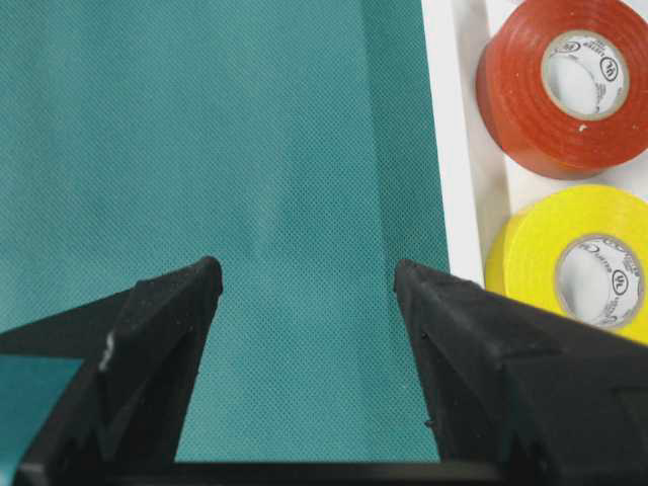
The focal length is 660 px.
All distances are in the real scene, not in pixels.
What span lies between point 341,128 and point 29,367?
0.626 feet

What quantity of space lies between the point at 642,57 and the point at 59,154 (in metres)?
0.227

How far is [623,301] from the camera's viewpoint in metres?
0.255

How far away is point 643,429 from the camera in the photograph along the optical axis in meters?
0.078

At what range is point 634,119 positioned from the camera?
0.833ft

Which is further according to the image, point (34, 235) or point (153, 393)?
point (34, 235)

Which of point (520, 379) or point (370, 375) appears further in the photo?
point (370, 375)

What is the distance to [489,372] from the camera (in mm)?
98

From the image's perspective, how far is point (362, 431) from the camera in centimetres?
24.3

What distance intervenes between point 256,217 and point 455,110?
0.269ft

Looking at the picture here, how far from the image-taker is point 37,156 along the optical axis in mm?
240

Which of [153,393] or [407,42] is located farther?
[407,42]

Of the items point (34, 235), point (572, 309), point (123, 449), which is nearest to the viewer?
point (123, 449)

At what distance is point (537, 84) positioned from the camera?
0.822 feet

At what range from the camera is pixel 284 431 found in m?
0.239

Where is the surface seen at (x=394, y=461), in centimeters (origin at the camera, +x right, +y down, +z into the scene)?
(2.8, 7.7, 24.3)

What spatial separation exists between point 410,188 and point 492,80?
0.169 ft

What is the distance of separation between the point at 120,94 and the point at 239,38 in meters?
0.051

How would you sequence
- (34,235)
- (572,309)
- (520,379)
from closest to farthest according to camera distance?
(520,379)
(34,235)
(572,309)

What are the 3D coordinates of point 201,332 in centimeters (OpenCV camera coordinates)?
(-2.6, 1.7, 14.3)

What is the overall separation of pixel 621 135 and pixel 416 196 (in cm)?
8.1

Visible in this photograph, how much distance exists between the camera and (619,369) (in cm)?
8.5

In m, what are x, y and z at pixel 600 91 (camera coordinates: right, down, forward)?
(0.116, -0.066, 0.270)
